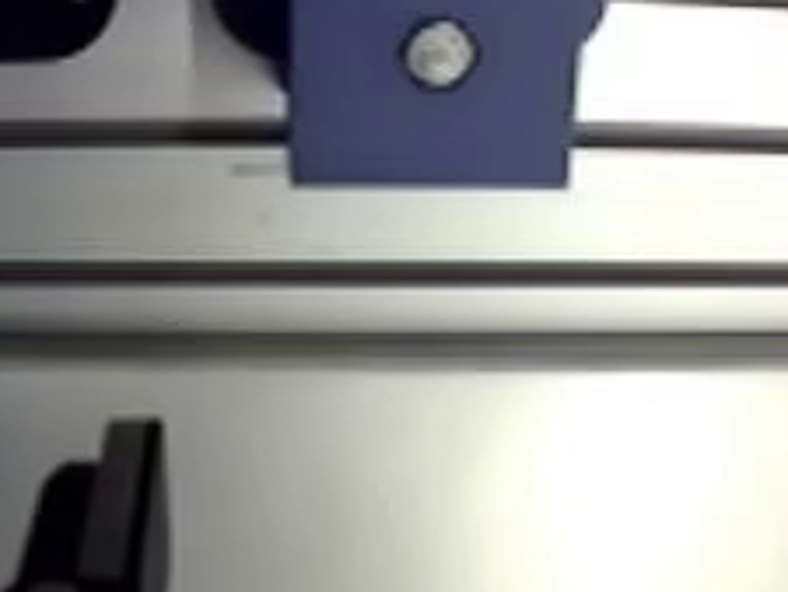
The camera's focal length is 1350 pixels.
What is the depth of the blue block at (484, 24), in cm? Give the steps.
Actual size ≈ 8.0 cm
Edge pixels: (281, 24), (597, 24)
Size in pixels = 597 - 281 = 316 px
Distance from the camera = focal length * actual size / size in pixels = 1350 * 8.0 / 316 = 34.2 cm
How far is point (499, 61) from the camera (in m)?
0.335
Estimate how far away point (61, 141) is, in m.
0.424
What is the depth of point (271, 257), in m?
0.442
